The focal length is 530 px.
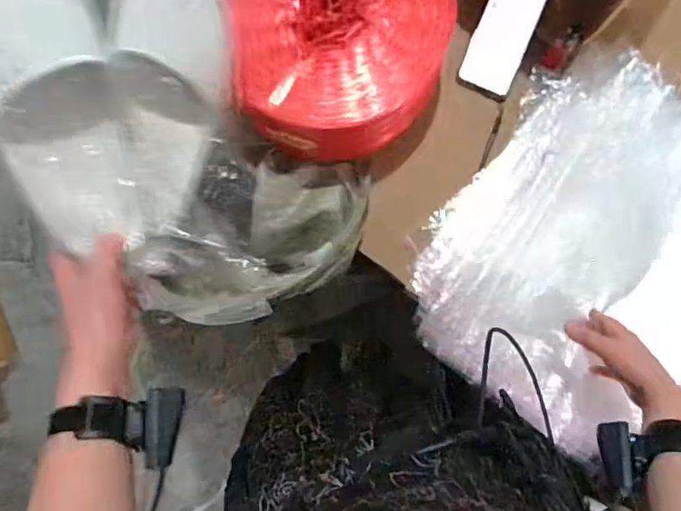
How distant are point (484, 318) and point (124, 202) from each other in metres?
0.435

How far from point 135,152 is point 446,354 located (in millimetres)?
421

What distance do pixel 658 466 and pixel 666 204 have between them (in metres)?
0.405

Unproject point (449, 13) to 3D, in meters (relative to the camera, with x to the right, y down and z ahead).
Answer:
(0.135, -0.285, 0.651)

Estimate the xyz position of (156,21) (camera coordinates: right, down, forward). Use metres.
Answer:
(-0.164, -0.212, 0.532)

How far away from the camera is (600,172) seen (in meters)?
0.700

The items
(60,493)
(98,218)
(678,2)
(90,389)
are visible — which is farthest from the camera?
(678,2)

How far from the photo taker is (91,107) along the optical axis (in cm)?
51.4

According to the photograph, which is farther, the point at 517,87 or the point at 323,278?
the point at 517,87

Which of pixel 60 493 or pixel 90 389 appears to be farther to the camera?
pixel 90 389

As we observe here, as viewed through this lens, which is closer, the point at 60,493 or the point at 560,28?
the point at 60,493

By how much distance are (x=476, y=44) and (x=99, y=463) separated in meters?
0.689

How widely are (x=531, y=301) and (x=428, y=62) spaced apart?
1.099ft

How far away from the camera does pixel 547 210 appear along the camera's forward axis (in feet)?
2.289

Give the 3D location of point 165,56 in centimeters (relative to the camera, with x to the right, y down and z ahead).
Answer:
(-15.8, -18.2, 53.3)

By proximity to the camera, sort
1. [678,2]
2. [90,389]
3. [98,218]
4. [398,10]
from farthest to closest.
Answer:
[678,2]
[398,10]
[98,218]
[90,389]

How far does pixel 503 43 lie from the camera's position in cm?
75.5

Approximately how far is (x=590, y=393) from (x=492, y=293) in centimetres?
19.2

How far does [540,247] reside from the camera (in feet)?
2.288

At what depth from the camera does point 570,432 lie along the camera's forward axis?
67.5cm

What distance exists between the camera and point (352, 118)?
2.245 ft

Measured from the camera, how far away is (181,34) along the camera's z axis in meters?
0.543

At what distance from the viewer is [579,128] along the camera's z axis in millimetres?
700
